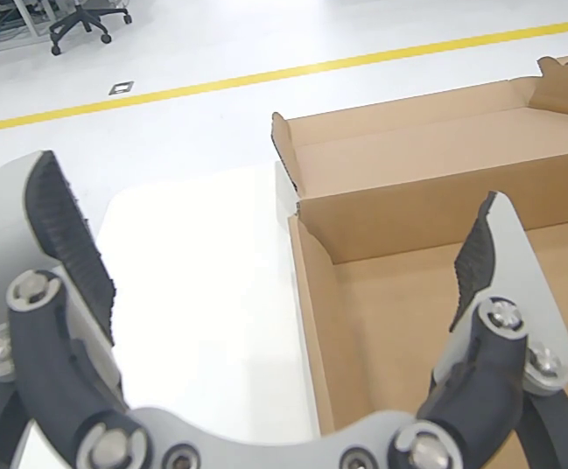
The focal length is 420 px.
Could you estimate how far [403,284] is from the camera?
1.152 ft

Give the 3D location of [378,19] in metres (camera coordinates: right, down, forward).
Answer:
(0.549, -1.229, 2.278)

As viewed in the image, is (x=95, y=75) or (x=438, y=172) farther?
(x=95, y=75)

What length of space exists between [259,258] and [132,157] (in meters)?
1.522

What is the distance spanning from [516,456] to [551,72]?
1.384ft

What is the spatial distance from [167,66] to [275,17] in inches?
30.59

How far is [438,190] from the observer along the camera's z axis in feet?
1.126

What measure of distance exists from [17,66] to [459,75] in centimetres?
272.2

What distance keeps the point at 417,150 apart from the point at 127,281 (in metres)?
0.311

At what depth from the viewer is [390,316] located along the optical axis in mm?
333

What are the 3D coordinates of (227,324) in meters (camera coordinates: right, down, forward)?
(-0.047, 0.075, 0.363)

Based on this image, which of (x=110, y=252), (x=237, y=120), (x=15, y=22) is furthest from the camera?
(x=15, y=22)

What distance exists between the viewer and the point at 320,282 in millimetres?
310

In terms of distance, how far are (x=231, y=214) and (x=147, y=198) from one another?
0.109m

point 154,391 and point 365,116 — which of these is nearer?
point 154,391

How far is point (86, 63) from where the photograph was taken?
2468 millimetres

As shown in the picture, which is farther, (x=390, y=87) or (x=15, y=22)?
(x=15, y=22)

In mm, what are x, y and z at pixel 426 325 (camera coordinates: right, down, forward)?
(105, 67, 323)

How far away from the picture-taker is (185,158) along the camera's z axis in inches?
66.15

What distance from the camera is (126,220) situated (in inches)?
18.08

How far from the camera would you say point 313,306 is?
274 millimetres

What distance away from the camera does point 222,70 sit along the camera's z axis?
84.29 inches

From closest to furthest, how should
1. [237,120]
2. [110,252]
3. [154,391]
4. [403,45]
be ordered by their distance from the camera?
[154,391] < [110,252] < [237,120] < [403,45]
